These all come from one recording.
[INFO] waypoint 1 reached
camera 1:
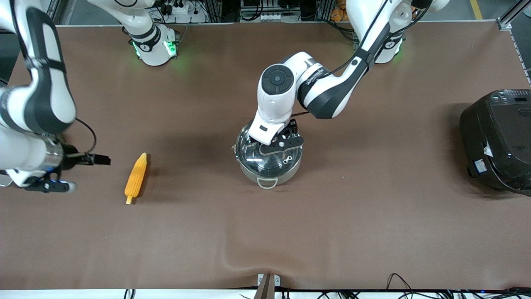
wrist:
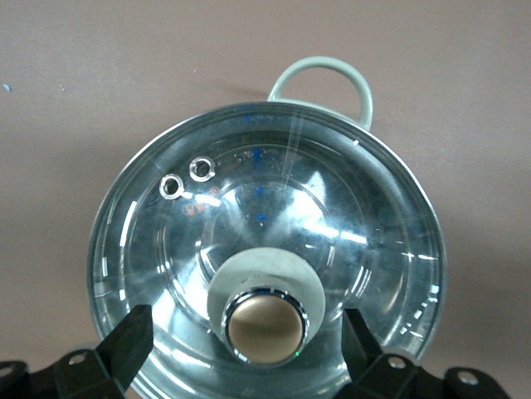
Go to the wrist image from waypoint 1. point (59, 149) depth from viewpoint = 33 cm
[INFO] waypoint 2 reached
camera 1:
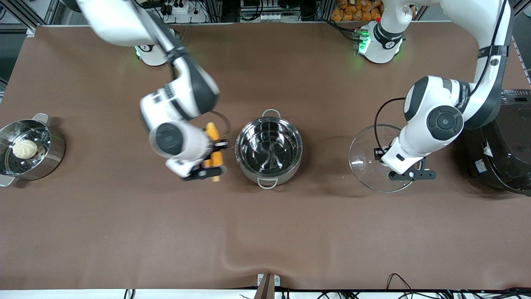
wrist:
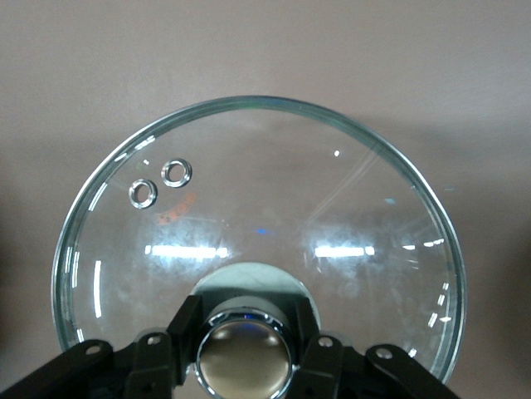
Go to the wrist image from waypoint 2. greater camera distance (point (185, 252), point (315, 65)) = point (315, 65)
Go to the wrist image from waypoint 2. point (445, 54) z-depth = 28 cm
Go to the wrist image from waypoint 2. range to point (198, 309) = 15 cm
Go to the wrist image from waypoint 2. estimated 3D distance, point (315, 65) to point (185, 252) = 20 cm
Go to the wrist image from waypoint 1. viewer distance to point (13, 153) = 33 cm
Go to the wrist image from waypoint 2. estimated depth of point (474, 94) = 29 cm
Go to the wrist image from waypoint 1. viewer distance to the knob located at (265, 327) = 16 cm
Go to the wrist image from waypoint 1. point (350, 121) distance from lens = 20 cm
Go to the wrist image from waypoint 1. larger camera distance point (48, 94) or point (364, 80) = point (48, 94)
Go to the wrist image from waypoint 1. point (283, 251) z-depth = 19 cm
